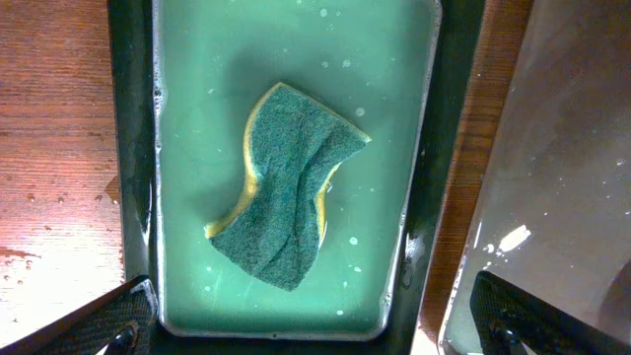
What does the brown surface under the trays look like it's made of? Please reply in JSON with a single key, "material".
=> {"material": "wood"}
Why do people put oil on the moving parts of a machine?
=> Oil reduces friction so the parts move smoothly and wear out more slowly.
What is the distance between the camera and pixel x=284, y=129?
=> 7.6 inches
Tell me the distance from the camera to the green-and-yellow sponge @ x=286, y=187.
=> 8.0 inches
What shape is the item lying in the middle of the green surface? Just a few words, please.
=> Four-cornered, with a pinched-in waist
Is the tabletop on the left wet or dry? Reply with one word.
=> Wet
